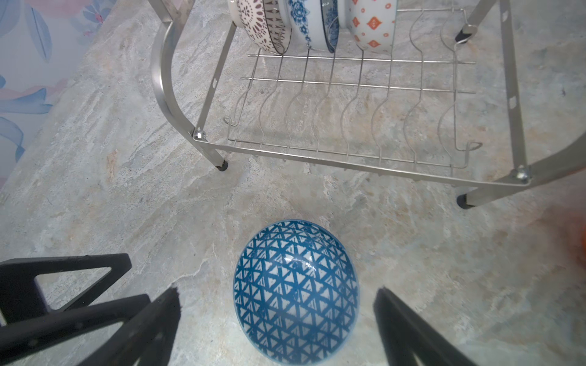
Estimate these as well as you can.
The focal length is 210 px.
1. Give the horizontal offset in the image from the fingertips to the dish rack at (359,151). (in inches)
Right 4.2 inches.
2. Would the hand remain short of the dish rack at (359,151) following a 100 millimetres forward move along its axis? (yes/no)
Yes.
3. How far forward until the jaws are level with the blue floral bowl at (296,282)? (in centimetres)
6.0 centimetres.
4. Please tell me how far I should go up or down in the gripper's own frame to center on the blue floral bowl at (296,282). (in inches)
Down 2.5 inches.
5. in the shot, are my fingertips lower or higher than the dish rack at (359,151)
Lower.
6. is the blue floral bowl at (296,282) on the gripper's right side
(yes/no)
Yes.
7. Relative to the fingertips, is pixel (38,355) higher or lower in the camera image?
Lower.
